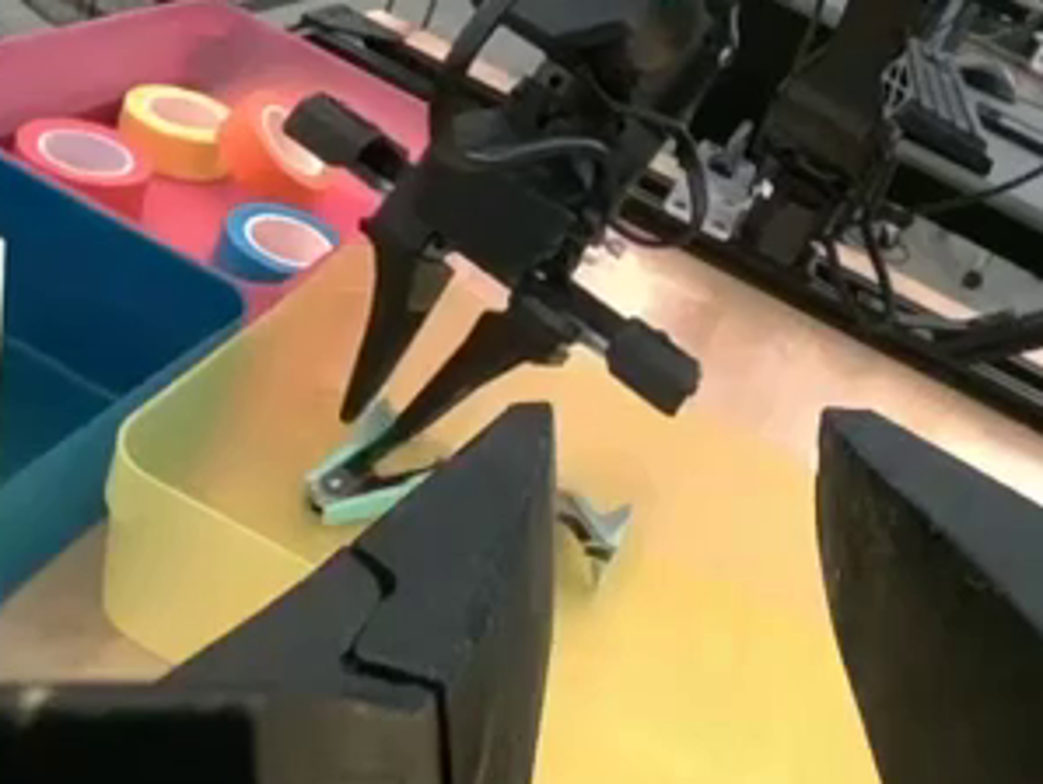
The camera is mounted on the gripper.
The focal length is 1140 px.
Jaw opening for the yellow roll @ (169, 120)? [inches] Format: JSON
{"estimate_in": 1.9}
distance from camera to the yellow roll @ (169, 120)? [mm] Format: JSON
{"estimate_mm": 588}
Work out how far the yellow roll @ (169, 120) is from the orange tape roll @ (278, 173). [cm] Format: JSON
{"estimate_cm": 6.4}
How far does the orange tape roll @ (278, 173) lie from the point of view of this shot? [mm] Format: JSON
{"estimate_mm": 583}
